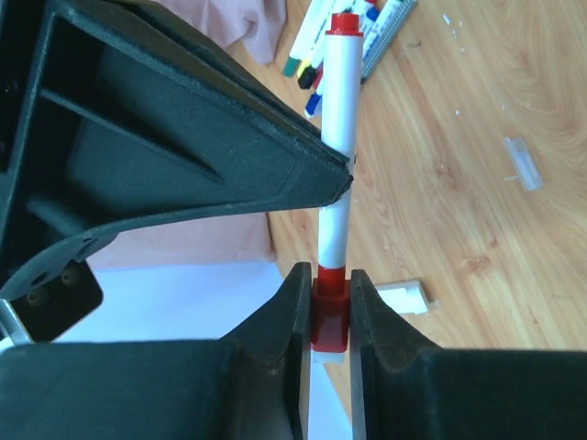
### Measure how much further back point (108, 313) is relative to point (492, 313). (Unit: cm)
26.9 cm.

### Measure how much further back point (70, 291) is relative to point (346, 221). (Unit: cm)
7.9 cm.

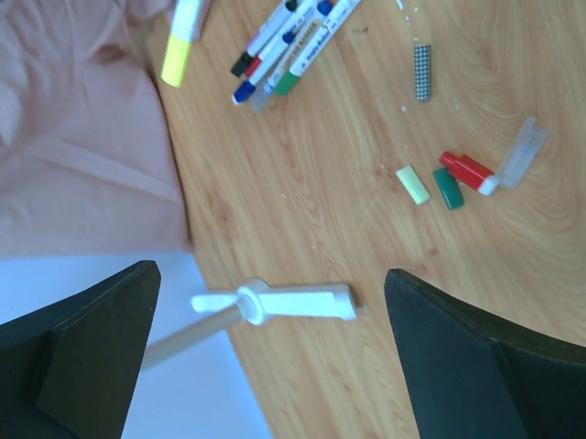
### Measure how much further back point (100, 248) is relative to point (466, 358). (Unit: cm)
46.7 cm.

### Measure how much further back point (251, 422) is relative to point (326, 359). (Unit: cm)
22.4 cm.

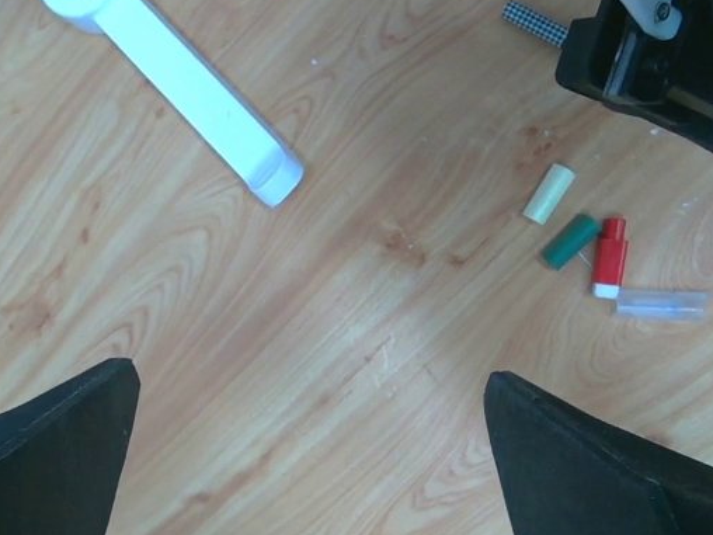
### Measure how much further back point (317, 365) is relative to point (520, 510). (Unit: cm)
24.2 cm.

